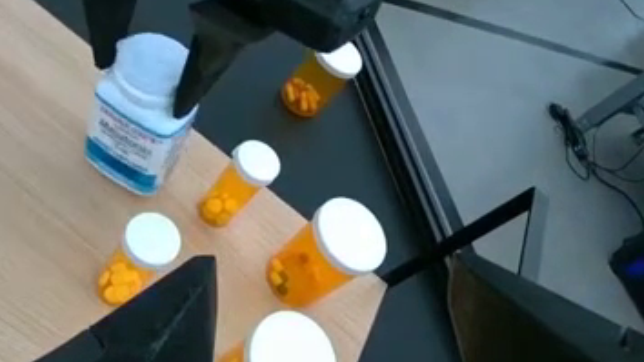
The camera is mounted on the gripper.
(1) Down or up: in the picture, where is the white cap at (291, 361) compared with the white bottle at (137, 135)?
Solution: down
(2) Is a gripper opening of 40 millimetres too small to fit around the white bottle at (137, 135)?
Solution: yep
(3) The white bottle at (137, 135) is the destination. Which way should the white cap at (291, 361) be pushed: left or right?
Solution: left
